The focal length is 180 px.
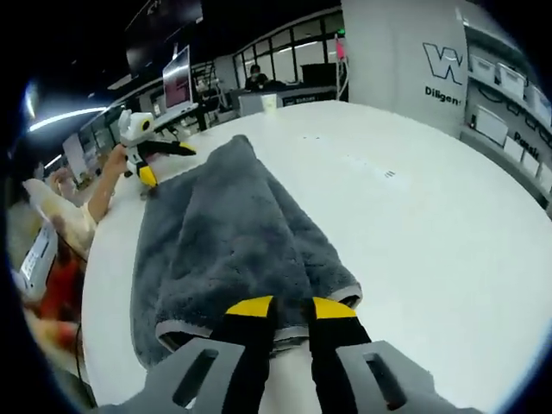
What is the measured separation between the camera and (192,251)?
15.0cm

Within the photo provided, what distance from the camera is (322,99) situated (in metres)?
2.093

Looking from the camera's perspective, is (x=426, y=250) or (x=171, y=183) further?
(x=171, y=183)

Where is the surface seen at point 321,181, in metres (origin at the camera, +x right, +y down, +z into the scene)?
(0.054, -0.052, 0.274)

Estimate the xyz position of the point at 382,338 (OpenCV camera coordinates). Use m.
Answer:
(0.079, 0.101, 0.109)

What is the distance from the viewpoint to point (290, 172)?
0.998 feet

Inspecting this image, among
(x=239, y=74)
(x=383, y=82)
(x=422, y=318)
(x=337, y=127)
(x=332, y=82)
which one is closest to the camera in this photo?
(x=422, y=318)

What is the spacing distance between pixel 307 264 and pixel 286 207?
0.250ft

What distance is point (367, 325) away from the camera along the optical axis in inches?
4.75

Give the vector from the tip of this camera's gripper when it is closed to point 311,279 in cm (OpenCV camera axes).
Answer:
(0.8, -0.7, 0.3)

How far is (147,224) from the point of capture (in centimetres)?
22.6

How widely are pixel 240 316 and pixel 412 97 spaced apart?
258.4 centimetres

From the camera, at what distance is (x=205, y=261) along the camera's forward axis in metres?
0.142

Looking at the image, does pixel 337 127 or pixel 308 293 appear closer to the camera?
pixel 308 293

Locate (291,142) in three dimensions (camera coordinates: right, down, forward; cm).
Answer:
(1.2, -17.1, 40.6)

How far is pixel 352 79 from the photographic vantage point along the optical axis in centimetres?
187.1

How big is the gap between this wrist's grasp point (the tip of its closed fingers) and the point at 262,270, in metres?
0.033

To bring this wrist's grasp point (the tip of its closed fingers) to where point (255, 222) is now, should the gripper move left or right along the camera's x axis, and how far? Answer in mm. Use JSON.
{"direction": "left", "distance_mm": 40}

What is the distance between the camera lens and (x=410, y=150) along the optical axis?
34.4 cm

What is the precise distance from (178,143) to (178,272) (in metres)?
0.356

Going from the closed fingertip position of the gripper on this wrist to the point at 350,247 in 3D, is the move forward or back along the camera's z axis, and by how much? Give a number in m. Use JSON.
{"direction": "forward", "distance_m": 0.054}

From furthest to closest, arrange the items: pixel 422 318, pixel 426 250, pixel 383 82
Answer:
pixel 383 82 > pixel 426 250 > pixel 422 318

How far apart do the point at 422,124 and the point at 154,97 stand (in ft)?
21.803

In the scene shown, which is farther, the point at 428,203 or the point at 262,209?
the point at 428,203

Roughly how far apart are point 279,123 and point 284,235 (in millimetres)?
509

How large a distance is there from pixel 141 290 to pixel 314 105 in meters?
0.933

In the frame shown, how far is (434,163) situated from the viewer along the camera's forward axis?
0.297 meters
